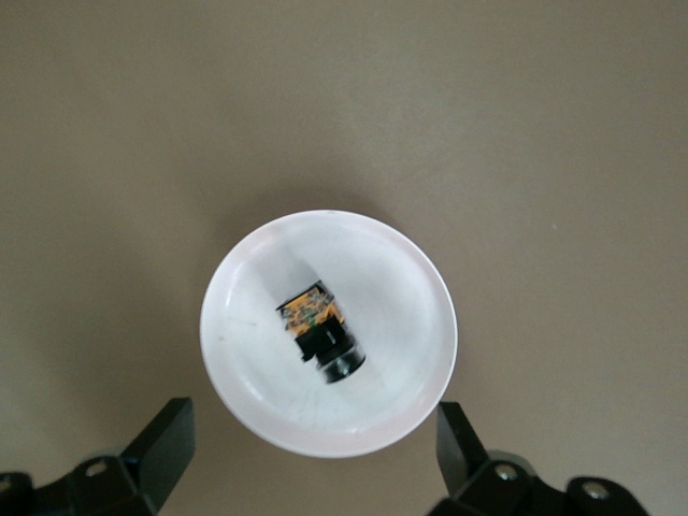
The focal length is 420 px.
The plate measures 0.184 m across.
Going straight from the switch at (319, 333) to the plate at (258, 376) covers 0.071 m.
